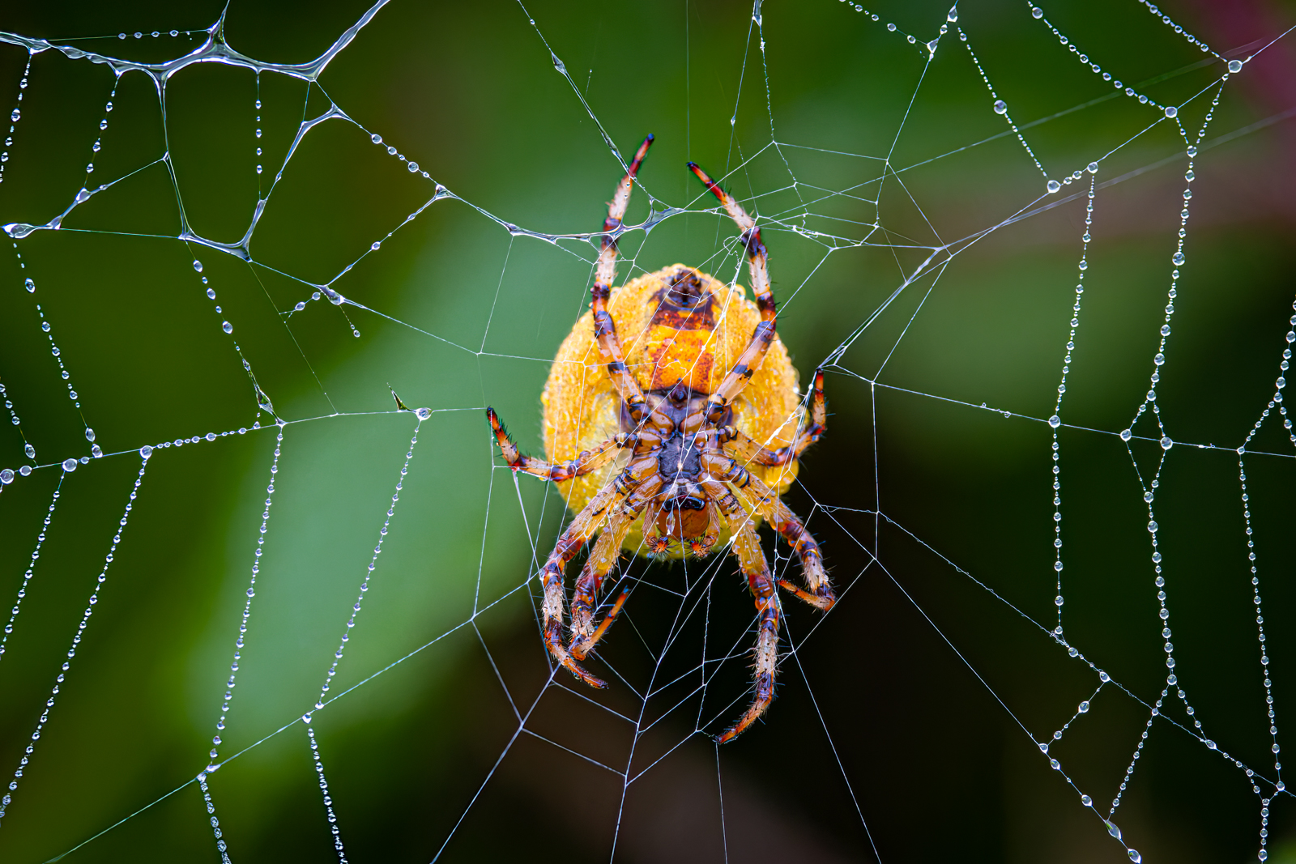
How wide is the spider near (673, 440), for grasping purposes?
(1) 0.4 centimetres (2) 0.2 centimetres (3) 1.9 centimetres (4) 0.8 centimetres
(3)

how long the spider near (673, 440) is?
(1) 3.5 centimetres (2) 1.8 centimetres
(1)

